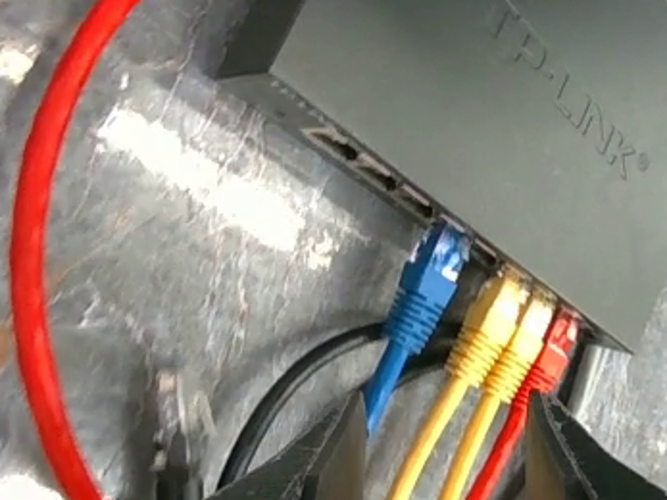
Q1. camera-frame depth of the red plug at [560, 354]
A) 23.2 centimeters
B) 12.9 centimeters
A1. A) 23.2 centimeters

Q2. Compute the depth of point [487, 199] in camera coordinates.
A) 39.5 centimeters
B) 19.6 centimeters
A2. B) 19.6 centimeters

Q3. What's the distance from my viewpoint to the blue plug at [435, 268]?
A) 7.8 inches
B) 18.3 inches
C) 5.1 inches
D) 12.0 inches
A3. A) 7.8 inches

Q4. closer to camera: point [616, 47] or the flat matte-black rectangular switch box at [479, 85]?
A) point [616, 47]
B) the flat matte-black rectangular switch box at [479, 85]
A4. B) the flat matte-black rectangular switch box at [479, 85]

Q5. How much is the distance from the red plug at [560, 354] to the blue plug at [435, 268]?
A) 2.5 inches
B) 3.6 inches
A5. A) 2.5 inches

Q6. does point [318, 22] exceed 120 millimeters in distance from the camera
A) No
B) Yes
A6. B) Yes

